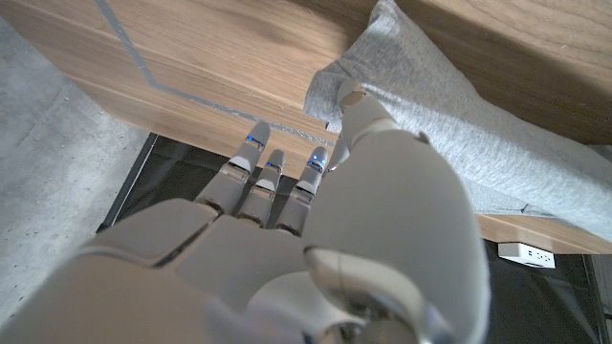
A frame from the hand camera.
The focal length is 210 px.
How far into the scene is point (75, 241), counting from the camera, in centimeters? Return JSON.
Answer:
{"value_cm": 57.5}
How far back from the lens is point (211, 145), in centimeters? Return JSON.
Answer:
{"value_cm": 60.0}
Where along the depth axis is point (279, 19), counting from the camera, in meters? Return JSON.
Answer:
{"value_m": 0.242}
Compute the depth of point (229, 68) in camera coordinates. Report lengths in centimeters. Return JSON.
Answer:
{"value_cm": 32.5}
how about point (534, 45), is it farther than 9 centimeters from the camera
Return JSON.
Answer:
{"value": true}
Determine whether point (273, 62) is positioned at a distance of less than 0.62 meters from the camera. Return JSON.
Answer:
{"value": true}
